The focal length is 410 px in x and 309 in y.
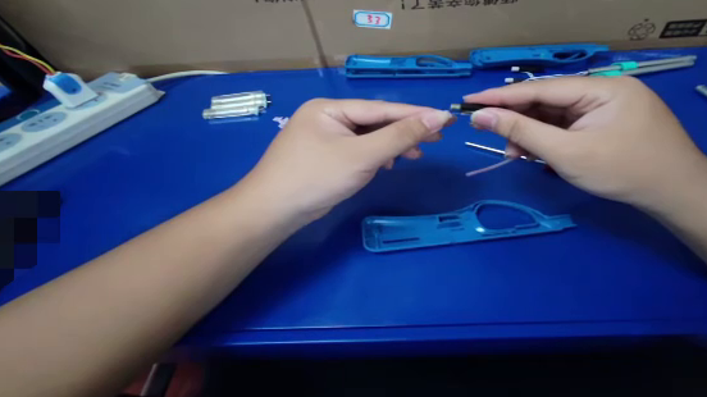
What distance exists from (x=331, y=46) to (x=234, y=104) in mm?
147

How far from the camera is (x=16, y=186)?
42.9cm

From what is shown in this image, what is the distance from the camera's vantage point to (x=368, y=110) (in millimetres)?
242

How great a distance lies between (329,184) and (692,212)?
182mm

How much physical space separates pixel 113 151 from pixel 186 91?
0.121m

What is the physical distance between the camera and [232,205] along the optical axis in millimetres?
235

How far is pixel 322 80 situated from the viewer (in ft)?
1.690

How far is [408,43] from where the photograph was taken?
0.449 meters

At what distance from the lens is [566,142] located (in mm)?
199

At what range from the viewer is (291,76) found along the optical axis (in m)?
0.519

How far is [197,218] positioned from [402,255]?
14.0cm

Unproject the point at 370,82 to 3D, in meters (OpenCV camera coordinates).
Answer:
(0.018, -0.184, 0.472)

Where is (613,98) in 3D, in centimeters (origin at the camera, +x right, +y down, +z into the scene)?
(13.1, -6.5, 18.7)

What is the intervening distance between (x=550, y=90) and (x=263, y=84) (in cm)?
40.3

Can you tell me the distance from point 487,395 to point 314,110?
0.343 meters

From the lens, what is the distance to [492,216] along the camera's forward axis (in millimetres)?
307

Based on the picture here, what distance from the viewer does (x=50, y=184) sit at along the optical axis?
17.39 inches

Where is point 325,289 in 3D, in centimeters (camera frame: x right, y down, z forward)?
(-1.7, 7.8, 30.3)
